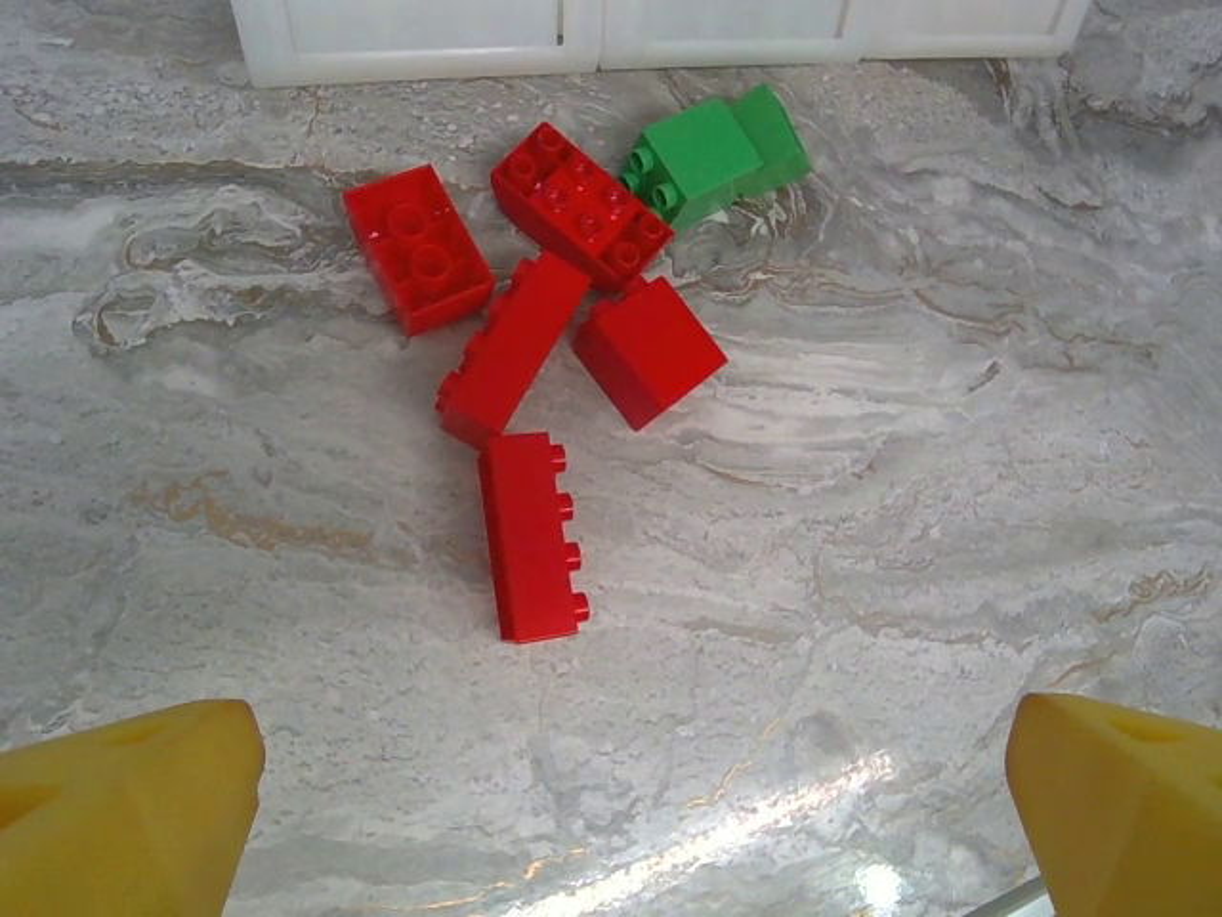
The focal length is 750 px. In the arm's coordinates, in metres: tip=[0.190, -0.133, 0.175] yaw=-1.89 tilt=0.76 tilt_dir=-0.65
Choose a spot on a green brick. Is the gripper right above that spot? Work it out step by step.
Green brick: at (690, 167)
Spot straight below the gripper: (483, 692)
Gap right in the picture ≈ 0.061 m
Gap up in the picture ≈ 0.185 m
Picture right, in the arm's axes = (cos(yaw), sin(yaw)) = (cos(-1.89), sin(-1.89)) = (-0.314, -0.949)
Picture up, in the arm's axes = (-sin(yaw), cos(yaw)) = (0.949, -0.314)
Move = gap right × picture right + gap up × picture up = 0.061 × (-0.314, -0.949) + 0.185 × (0.949, -0.314) = (0.156, -0.116) m
New position = tip + move = (0.190, -0.133) + (0.156, -0.116) = (0.346, -0.249) m
Distance to move = √(0.156² + (-0.116)²) = 0.194 m
Lined up (within 0.02 m)? 0.194 ≥ 0.02, so no
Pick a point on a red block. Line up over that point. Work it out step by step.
Red block: at (426, 262)
Spot straight below the gripper: (483, 692)
Gap right in the picture ≈ -0.028 m
Gap up in the picture ≈ 0.137 m
Picture right, in the arm's axes = (cos(yaw), sin(yaw)) = (cos(-1.89), sin(-1.89)) = (-0.314, -0.949)
Picture up, in the arm's axes = (-sin(yaw), cos(yaw)) = (0.949, -0.314)
Move = gap right × picture right + gap up × picture up = -0.028 × (-0.314, -0.949) + 0.137 × (0.949, -0.314) = (0.139, -0.016) m
New position = tip + move = (0.190, -0.133) + (0.139, -0.016) = (0.329, -0.149) m
Distance to move = √(0.139² + (-0.016)²) = 0.140 m
Lined up before the move (within 0.02 m)? 0.140 ≥ 0.02, so no
